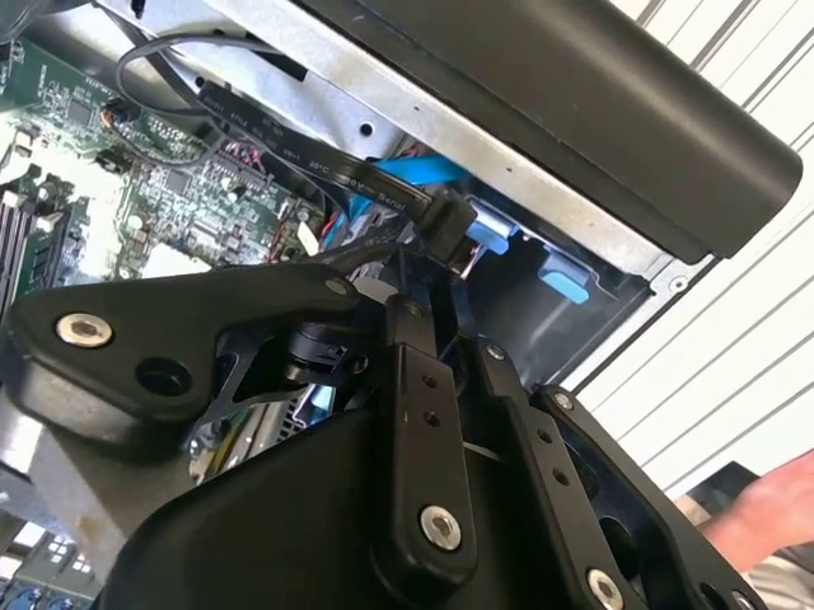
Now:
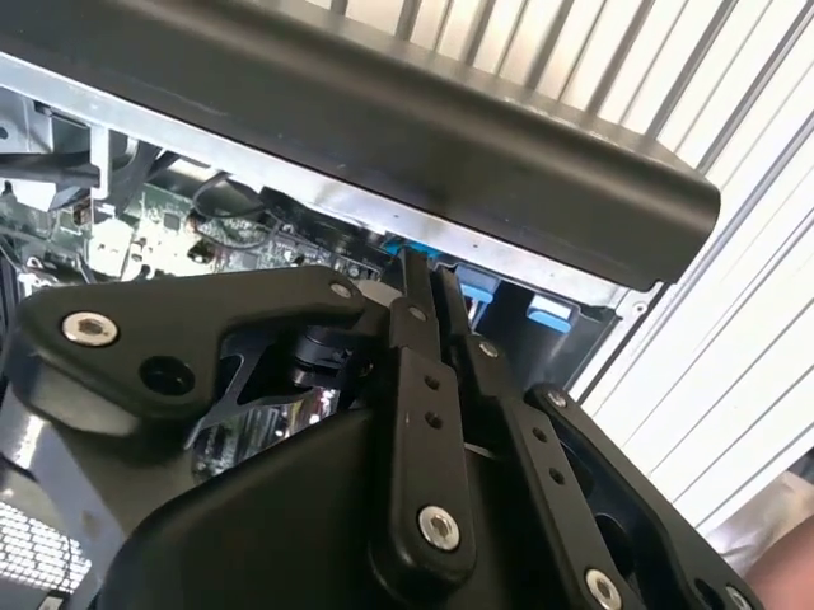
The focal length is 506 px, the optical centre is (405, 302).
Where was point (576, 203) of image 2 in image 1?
[646, 137]
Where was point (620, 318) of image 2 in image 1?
[652, 293]
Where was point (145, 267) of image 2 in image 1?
[34, 168]
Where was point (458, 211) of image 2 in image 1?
[501, 119]
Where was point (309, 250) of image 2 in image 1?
[254, 181]
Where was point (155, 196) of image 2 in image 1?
[61, 74]
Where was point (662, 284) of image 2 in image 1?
[712, 257]
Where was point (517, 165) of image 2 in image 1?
[589, 70]
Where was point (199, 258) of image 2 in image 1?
[110, 166]
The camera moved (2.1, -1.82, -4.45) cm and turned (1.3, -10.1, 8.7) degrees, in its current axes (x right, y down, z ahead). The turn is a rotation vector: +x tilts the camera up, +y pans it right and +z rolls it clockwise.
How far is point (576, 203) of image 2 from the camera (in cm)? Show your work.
Same point in image 1: (646, 137)
Lens distortion: small
With the camera's turn undone = (646, 137) rotated by (-1.3, 10.1, -8.7) degrees = (733, 88)
Parallax in x = 733 - 576 = 157 px
Pixels from centre = 733 - 405 = 328 px
Depth = (focal length · move right - pixels from centre · move ahead) / parallax = (506 · 2.1 - 328 · (-4.45)) / 157 = (1062.6 - (-1459.6)) / 157 = 2522.2 / 157 = 16.1 cm
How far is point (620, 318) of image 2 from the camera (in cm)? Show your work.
Same point in image 1: (652, 293)
Lens distortion: small
With the camera's turn undone = (652, 293) rotated by (-1.3, 10.1, -8.7) degrees = (770, 255)
Parallax in x = 770 - 620 = 150 px
Pixels from centre = 770 - 405 = 365 px
Depth = (focal length · move right - pixels from centre · move ahead) / parallax = (506 · 2.1 - 365 · (-4.45)) / 150 = (1062.6 - (-1624.25)) / 150 = 2686.85 / 150 = 17.9 cm
